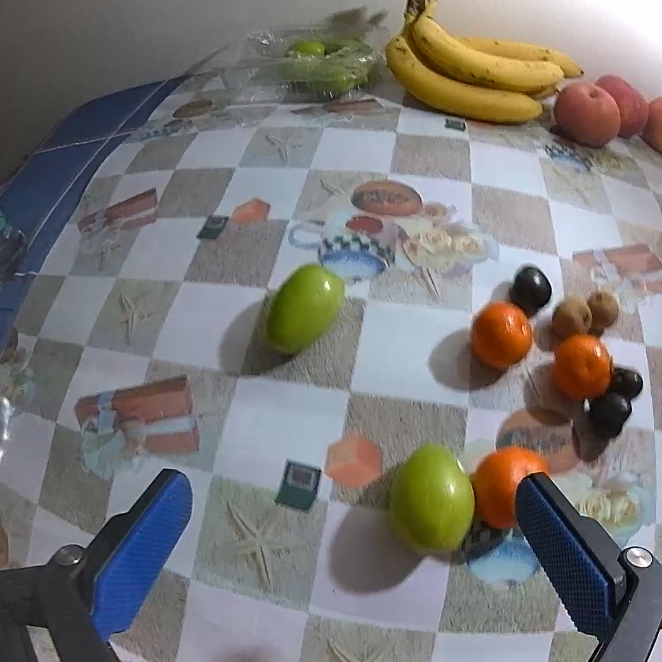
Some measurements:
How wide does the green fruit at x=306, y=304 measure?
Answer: 34 millimeters
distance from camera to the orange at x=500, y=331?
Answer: 196 millimeters
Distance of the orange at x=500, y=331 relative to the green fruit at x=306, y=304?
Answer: 105 millimeters
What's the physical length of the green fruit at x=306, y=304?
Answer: 52 millimeters
